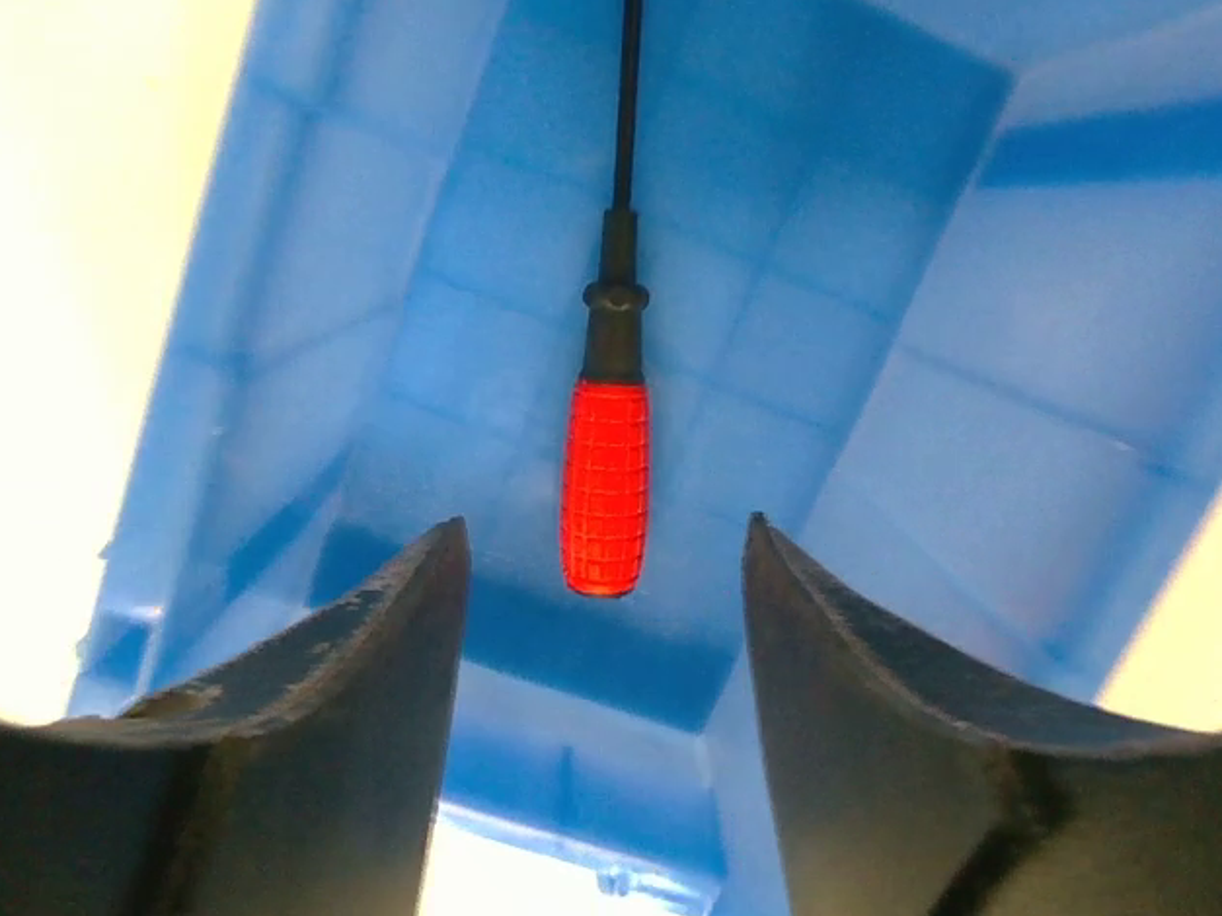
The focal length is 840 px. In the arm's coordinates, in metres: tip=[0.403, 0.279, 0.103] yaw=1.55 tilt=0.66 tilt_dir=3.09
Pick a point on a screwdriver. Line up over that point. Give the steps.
Screwdriver: pixel (605, 480)
Where the gripper would land: (599, 458)
Error right in the image ≈ 0.002 m
Error up in the image ≈ -0.005 m
Image right, in the arm's axes = (cos(yaw), sin(yaw)) = (cos(1.55), sin(1.55)) = (0.021, 1.000)
Image up, in the arm's axes = (-sin(yaw), cos(yaw)) = (-1.000, 0.021)
Move = error right × image right + error up × image up = 0.002 × (0.021, 1.000) + (-0.005) × (-1.000, 0.021) = (0.005, 0.002) m
Target = tip + move = (0.403, 0.279) + (0.005, 0.002) = (0.408, 0.281) m
Length of the move = √(0.005² + 0.002²) = 0.005 m
Lined up before the move (within 0.02 m)? 0.005 < 0.02, so yes
